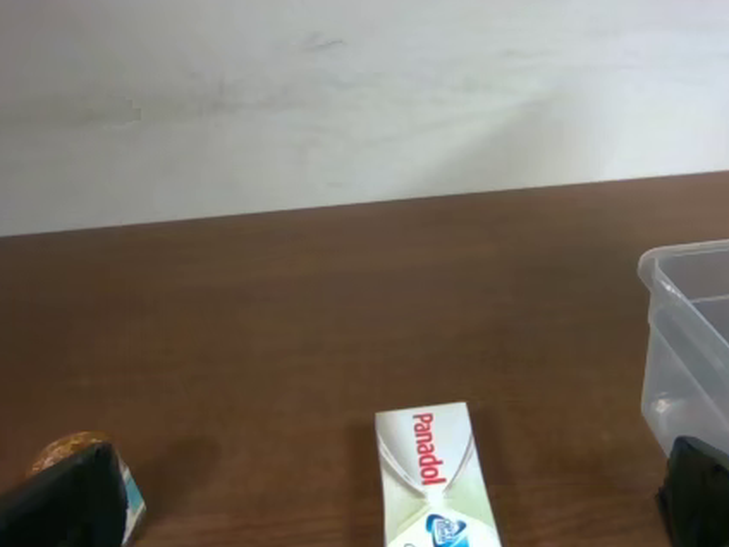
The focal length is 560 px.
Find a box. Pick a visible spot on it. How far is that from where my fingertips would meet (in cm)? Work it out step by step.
Where the fingertips would meet: pixel (393, 471), depth ≈ 9.5 cm
Box: pixel (441, 527), depth ≈ 23.9 cm
Ahead = object depth − fingertip depth = 23.9 − 9.5 = 14.4 cm
Right of the fingertips ≈ 1.9 cm
Down from the fingertips ≈ 7.5 cm
Distance = √(ahead² + right² + down²) = √(14.4² + 1.9² + 7.5²) = 16.3 cm
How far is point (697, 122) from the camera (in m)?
0.60
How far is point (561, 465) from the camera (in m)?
0.30
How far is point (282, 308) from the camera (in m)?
0.45
